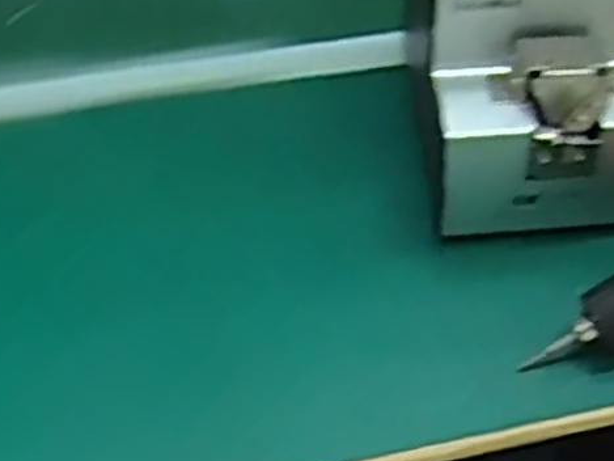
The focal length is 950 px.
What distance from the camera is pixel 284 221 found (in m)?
0.649

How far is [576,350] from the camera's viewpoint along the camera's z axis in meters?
0.469

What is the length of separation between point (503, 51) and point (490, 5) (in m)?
0.033

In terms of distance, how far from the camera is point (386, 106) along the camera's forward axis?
2.088ft

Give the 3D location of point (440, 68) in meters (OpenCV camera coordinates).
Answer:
(0.073, -0.088, 0.513)

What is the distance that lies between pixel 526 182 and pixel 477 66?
69mm

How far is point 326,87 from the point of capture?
0.631 m

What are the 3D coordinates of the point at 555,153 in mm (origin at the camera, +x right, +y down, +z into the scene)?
(131, -40, 490)

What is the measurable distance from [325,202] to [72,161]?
168 mm

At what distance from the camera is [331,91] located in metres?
0.631

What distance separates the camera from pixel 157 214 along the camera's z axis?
25.87 inches

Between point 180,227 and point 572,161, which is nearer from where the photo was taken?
point 572,161

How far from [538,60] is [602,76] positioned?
0.115ft

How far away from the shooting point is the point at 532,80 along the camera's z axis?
0.481 metres

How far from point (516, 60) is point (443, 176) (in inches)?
2.84

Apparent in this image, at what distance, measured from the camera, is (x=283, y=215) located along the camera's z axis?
648 mm

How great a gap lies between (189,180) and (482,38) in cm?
23.5

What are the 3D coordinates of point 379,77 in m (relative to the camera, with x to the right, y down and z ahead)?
(0.048, -0.101, 0.630)

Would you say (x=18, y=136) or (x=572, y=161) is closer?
(x=572, y=161)

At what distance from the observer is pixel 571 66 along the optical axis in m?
0.484
